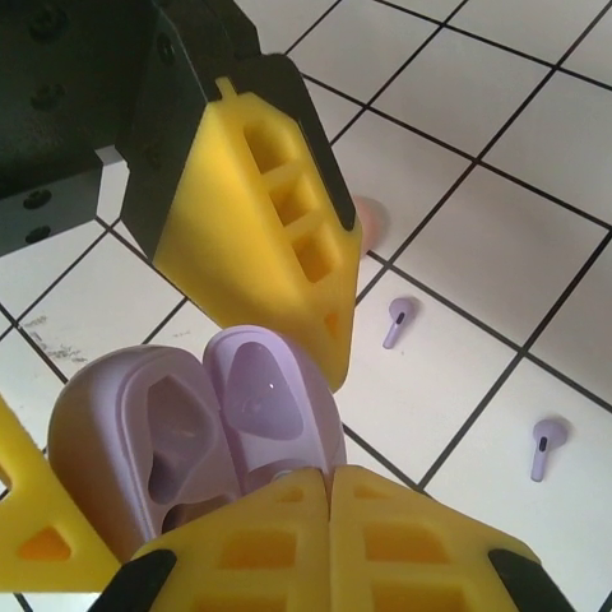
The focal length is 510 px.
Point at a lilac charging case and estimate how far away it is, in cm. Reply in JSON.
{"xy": [161, 439], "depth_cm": 8.2}
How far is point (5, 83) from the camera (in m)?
0.085
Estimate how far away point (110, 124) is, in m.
0.109
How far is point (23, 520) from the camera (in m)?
0.066
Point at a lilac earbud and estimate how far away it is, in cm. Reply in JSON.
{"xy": [402, 309], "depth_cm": 31.5}
